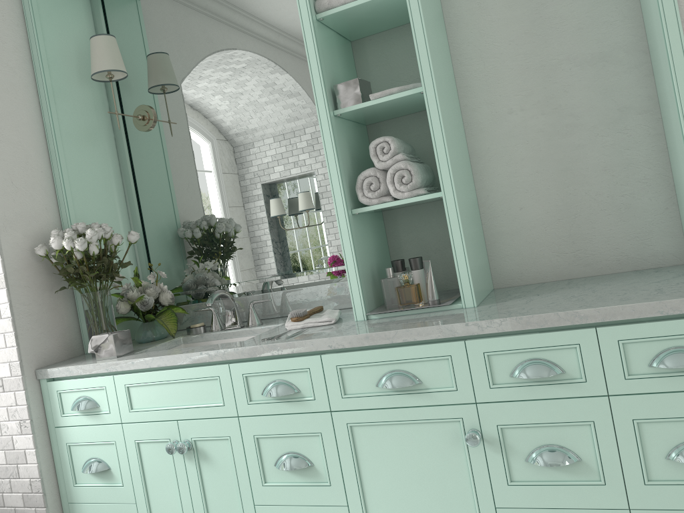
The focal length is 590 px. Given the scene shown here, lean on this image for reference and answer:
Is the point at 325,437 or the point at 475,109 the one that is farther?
the point at 475,109

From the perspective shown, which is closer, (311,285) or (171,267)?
(311,285)

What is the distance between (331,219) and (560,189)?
106 centimetres

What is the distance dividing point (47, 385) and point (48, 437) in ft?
0.81

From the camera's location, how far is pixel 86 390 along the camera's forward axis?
262 cm

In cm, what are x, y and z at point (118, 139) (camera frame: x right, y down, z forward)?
(-127, -52, 336)

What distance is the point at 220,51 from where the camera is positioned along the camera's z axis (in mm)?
3086

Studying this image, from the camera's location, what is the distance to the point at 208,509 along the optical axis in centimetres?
241

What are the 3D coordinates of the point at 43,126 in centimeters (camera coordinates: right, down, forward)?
(-152, -53, 300)

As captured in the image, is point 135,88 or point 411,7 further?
point 135,88

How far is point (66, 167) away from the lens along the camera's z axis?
9.91 ft

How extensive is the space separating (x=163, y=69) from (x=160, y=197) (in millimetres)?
696

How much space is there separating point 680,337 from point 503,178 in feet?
3.47

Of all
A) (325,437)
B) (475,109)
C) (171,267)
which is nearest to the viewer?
(325,437)

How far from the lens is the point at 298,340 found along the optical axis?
221 cm

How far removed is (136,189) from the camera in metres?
3.35

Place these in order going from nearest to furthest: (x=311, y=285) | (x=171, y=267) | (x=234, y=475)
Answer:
(x=234, y=475) → (x=311, y=285) → (x=171, y=267)

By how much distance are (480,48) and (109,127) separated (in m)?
2.08

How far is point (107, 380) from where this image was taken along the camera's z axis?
8.43 ft

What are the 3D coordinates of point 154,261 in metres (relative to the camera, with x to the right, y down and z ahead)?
(-1.06, 0.17, 3.33)

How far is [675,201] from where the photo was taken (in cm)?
234

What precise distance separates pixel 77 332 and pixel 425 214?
6.01ft

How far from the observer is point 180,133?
3.21 meters
